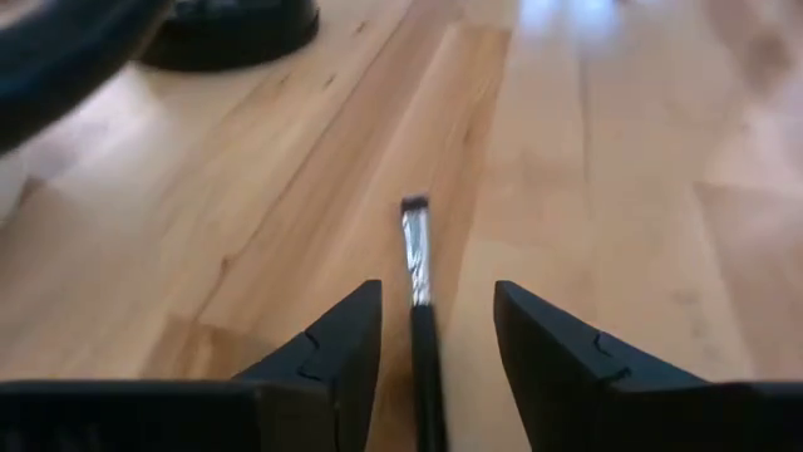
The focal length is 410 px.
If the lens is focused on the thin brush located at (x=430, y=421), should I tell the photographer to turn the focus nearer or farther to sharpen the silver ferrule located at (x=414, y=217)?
Farther.
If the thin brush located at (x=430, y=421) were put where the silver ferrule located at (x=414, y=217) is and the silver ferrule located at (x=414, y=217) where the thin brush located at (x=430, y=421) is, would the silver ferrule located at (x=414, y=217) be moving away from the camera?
No.
